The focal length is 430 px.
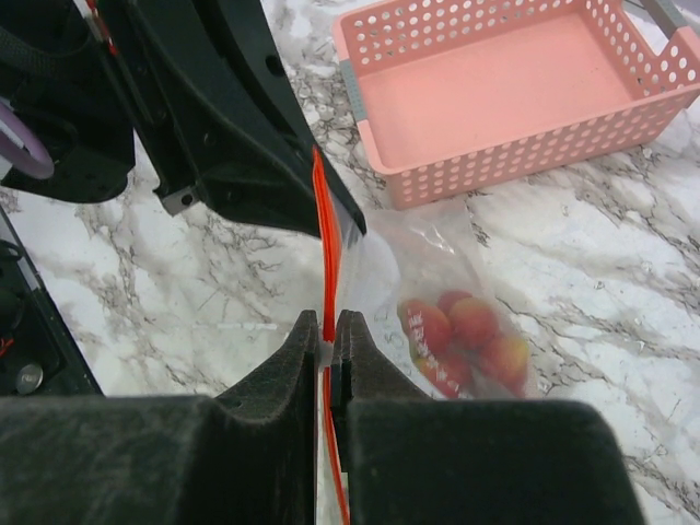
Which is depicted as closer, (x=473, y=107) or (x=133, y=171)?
(x=473, y=107)

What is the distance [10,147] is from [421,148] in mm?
354

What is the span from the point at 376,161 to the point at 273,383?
31.1 centimetres

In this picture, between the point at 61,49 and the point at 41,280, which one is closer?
the point at 61,49

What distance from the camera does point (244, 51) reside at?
173 millimetres

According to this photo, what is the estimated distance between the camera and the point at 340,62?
0.420m

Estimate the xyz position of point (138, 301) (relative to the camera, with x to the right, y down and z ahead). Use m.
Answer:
(-0.228, 0.039, 0.456)

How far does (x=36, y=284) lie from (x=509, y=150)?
20.70 inches

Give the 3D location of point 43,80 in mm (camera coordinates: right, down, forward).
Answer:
(-160, -95, 220)

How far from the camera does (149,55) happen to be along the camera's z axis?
164mm

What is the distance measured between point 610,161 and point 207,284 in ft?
1.400

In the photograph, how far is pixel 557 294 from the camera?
0.384m

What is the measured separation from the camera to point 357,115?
0.393 meters

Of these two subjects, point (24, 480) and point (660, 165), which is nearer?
point (24, 480)

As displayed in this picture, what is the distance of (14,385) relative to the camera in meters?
0.436

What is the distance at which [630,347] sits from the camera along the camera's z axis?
0.358 metres

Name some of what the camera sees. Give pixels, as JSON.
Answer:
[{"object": "zip strip", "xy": [330, 273]}]

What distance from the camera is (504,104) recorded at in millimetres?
466
